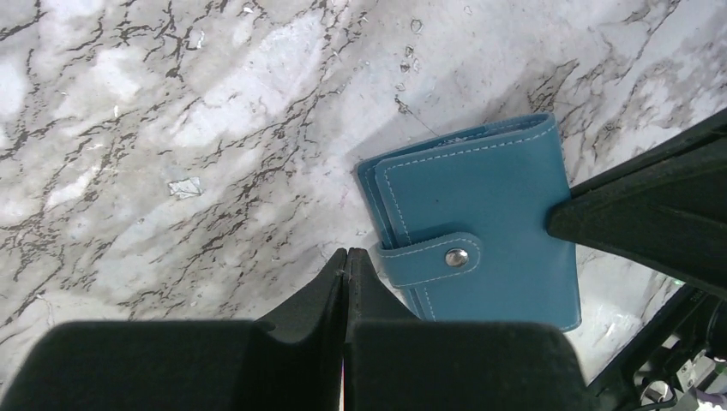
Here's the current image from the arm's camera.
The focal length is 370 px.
<question>does the card holder at pixel <489, 205> exceed 30 cm in distance from the camera</question>
<answer>no</answer>
<question>From where this photo was taken, how far away is the strap at pixel <429, 262>, in cm?</question>
<answer>16.2 cm</answer>
<question>Which object has the greater depth, the surface at <396, 360> or the surface at <333, 141>?</question>
<answer>the surface at <333, 141></answer>
<question>Depth to the surface at <61, 55>, please. Report lengths in cm.</question>
<answer>12.3 cm</answer>
